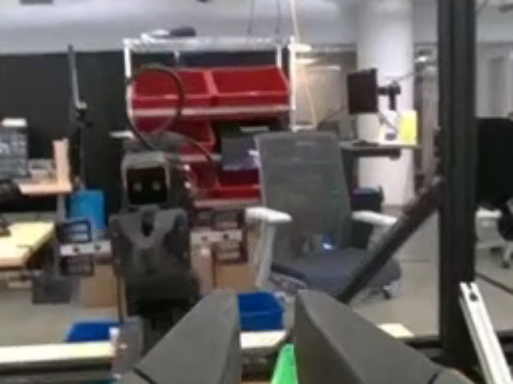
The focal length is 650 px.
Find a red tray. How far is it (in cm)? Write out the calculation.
Position in the image: (248, 85)
Opposite edges: (214, 86), (288, 86)
Apparent size = 288 − 214 = 74 px
Real size ≈ 49.2 cm
Distance from the camera = focal length × real size / apparent size = 650 × 49.2 / 74 = 432.2 cm
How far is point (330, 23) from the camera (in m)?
4.70
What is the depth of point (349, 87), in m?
4.28
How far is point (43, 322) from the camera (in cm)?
329.2
